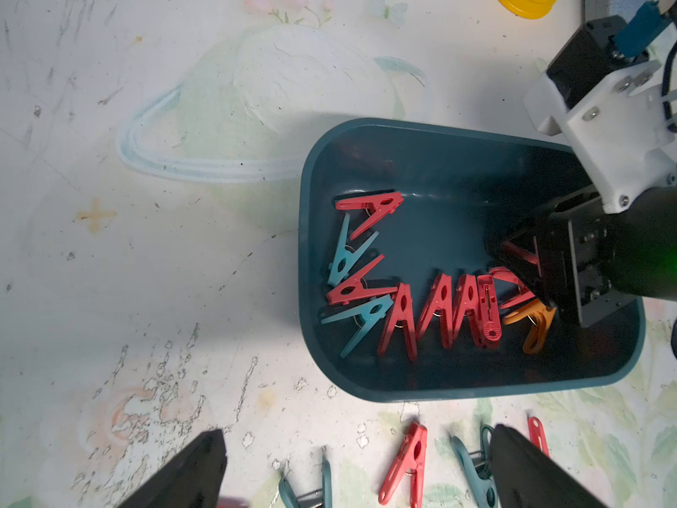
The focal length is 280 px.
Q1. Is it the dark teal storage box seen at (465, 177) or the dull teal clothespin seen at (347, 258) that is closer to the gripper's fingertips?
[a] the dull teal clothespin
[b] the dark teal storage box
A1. a

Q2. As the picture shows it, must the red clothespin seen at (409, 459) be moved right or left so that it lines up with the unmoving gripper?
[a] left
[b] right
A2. a

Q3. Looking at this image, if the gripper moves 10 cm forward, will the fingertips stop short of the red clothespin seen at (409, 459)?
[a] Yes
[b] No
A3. b

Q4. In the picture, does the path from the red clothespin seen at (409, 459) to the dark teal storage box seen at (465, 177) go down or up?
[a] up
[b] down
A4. a

